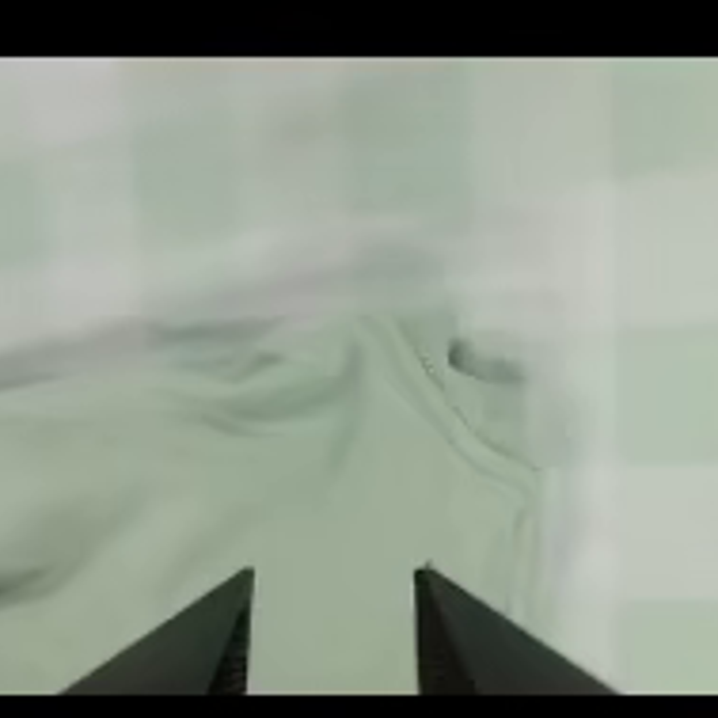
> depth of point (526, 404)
25.9 centimeters or so.
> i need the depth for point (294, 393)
The depth is 28.6 centimeters.
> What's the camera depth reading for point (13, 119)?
About 31.7 centimeters.
